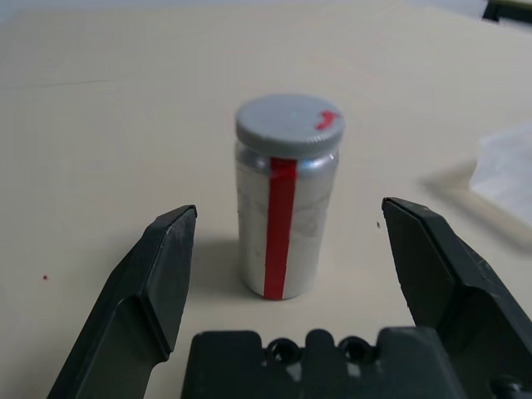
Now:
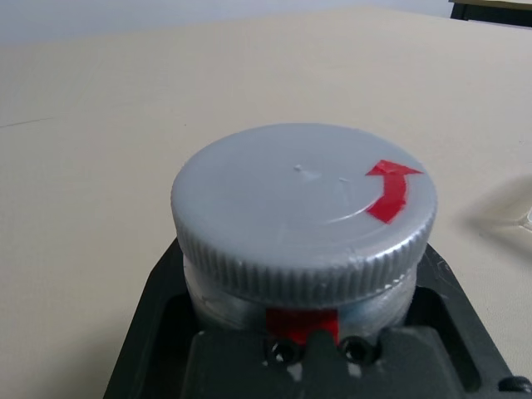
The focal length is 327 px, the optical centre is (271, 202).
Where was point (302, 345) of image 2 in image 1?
on the gripper
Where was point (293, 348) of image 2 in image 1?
on the gripper
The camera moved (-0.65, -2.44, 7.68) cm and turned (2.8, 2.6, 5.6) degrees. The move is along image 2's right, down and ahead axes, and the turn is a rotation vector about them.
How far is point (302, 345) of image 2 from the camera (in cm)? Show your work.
Match in image 1: it moves with the camera, so can't triangulate
Estimated depth ≈ 6.3 cm
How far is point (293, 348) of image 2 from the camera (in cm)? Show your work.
Match in image 1: it moves with the camera, so can't triangulate
Estimated depth ≈ 6.1 cm
